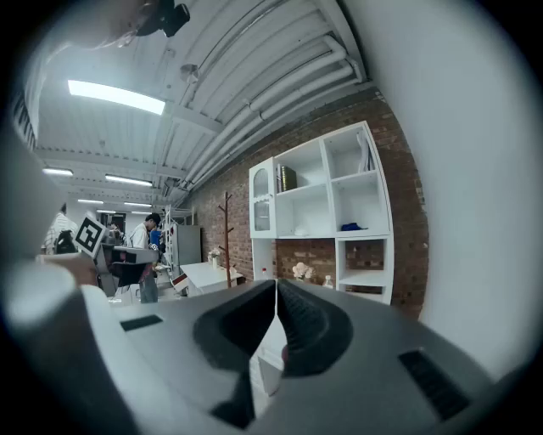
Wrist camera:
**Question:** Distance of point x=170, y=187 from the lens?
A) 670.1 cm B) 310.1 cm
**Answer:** B

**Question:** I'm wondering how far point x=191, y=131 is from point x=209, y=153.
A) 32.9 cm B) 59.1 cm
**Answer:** B

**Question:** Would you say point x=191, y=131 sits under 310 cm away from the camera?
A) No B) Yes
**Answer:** B

